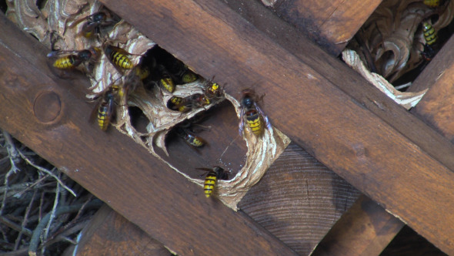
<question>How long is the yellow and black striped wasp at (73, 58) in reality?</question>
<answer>1.0 inches.</answer>
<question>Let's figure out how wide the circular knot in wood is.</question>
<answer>0.5 inches.</answer>
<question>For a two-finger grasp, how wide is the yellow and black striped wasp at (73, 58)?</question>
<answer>0.3 inches.</answer>
